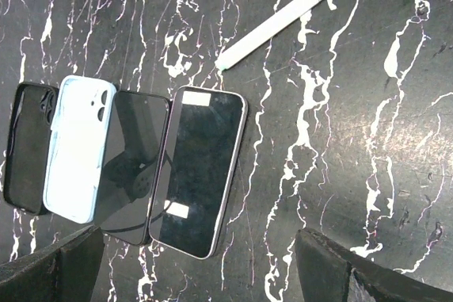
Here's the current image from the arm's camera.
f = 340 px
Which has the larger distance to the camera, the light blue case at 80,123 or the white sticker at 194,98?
the light blue case
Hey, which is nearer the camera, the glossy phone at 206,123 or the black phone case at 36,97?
the glossy phone
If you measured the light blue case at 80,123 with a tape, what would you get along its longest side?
153 mm
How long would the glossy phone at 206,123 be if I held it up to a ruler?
145 mm
